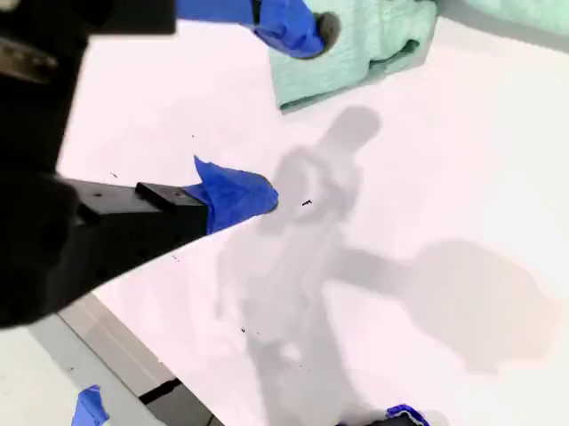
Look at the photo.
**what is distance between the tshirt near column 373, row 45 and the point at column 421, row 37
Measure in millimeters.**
Roughly 18 mm.

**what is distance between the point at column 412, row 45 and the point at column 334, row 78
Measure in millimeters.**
Roughly 32 mm.

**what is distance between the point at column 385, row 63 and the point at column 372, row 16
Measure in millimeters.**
Roughly 18 mm.

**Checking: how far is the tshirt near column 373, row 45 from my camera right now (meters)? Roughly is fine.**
0.14 m.

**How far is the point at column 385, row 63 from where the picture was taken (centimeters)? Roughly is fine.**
Around 14 cm.

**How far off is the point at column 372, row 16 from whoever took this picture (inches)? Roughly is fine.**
Roughly 5 in.

